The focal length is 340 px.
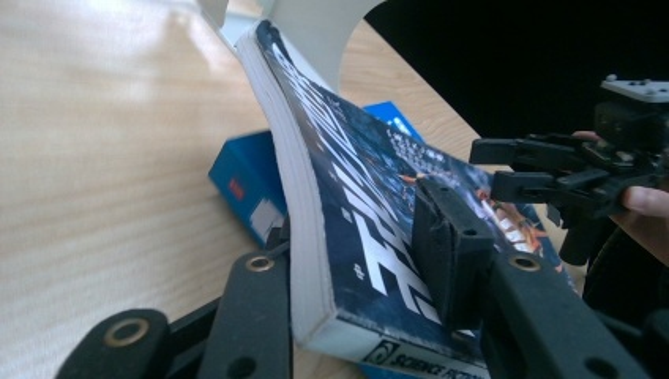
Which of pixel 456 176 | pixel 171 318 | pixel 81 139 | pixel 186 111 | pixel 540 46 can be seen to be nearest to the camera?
pixel 171 318

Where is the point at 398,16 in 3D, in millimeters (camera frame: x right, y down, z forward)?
(248, -659, 1302)

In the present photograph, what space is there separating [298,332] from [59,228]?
0.452 ft

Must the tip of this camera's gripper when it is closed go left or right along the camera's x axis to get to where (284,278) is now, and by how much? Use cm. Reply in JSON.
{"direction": "left", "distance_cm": 2.1}

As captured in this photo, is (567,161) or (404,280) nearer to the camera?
(404,280)

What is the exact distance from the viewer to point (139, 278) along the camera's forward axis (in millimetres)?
149

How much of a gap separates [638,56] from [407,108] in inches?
31.93

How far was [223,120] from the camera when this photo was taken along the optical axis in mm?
243

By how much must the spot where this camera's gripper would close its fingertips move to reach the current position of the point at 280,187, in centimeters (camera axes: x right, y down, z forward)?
(-3.7, -0.7, 5.4)

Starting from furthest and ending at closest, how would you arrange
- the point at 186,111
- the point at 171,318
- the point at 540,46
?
1. the point at 540,46
2. the point at 186,111
3. the point at 171,318

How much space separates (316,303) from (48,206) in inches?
5.79

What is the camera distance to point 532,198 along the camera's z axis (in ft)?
0.816

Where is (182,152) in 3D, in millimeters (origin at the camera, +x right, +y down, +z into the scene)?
(-91, -22, 206)

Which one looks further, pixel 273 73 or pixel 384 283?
pixel 273 73

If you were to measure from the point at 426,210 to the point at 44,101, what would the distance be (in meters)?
0.204

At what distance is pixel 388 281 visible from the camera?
0.272 feet

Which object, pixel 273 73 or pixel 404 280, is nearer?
pixel 404 280

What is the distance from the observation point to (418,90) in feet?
1.697

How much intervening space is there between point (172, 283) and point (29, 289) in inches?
1.96

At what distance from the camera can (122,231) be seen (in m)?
0.158

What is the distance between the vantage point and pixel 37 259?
0.440 feet

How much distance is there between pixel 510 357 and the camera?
6.6 cm

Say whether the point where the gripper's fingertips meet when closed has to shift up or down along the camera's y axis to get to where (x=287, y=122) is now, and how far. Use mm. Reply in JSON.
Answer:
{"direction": "up", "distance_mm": 31}

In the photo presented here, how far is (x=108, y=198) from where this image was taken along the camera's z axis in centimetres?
16.4

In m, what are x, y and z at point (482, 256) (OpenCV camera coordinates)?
(0.033, 0.015, 0.077)

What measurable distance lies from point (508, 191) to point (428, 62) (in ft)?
3.595

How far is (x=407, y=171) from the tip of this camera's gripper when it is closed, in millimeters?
104
